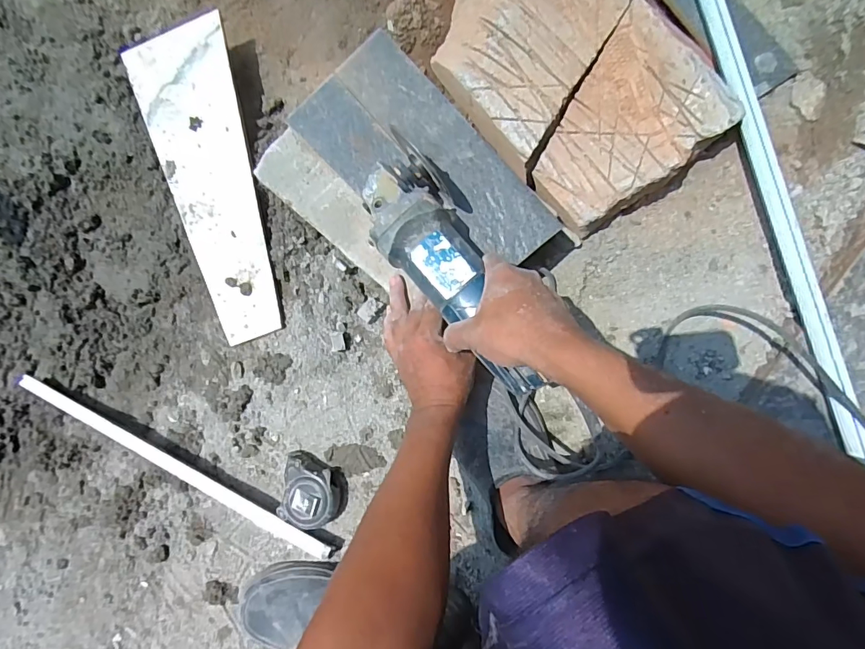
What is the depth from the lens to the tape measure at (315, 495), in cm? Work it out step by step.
Edge pixels: (305, 450), (305, 530)
True size parallel to the image plane: about 9.9 cm
Size in pixels = 530 - 450 = 80 px
Focal length: about 460 px
Distance from the camera = focal length * true size / size in pixels = 460 * 9.9 / 80 = 56.9 cm
